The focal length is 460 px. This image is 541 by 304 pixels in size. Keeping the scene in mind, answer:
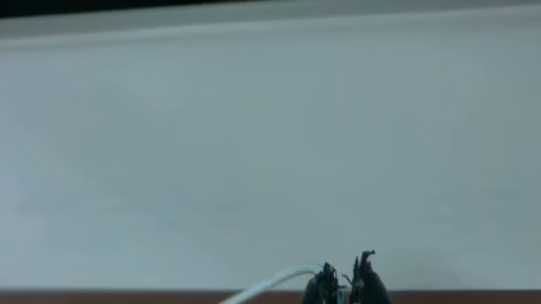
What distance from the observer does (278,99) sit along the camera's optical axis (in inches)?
19.99

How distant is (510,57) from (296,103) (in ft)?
0.755

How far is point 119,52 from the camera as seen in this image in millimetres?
518

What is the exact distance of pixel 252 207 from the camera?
1.899 feet

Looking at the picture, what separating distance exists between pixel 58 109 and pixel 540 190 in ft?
1.871

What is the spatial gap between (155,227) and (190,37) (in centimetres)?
26.1

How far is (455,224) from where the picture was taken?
536mm

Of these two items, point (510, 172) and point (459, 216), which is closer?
point (510, 172)

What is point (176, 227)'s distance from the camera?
61.5 cm

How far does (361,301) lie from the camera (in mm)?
80

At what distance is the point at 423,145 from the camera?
49.9cm

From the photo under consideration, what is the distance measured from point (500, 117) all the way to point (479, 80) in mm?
50

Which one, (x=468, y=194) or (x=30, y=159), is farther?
(x=30, y=159)

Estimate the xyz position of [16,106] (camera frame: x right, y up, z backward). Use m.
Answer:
(-0.294, 0.054, -0.575)

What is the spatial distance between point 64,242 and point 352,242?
393 mm

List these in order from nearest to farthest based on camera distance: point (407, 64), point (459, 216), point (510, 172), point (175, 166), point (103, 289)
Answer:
point (407, 64)
point (510, 172)
point (459, 216)
point (175, 166)
point (103, 289)

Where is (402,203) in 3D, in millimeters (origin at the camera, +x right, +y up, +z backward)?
(159, -62, -537)

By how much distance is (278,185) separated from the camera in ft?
1.827

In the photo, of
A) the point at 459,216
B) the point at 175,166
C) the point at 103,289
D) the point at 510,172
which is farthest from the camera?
the point at 103,289

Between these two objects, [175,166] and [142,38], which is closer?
[142,38]

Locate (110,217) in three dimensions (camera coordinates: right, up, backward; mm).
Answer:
(-205, -85, -627)

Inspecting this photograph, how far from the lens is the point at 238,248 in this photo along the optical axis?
61.3cm

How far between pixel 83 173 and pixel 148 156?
0.302 ft
